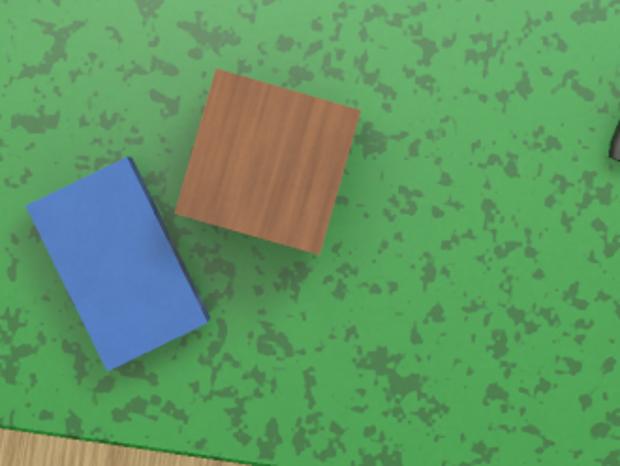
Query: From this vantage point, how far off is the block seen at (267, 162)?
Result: 78.3 cm
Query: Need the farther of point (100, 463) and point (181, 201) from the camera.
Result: point (100, 463)
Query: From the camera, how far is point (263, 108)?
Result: 78.2 cm
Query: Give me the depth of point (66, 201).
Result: 81.9 cm
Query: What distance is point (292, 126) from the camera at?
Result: 78.3 cm
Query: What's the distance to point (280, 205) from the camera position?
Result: 78.4 cm
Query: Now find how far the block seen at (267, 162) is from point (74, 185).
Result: 9.2 cm
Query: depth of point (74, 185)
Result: 81.9 cm
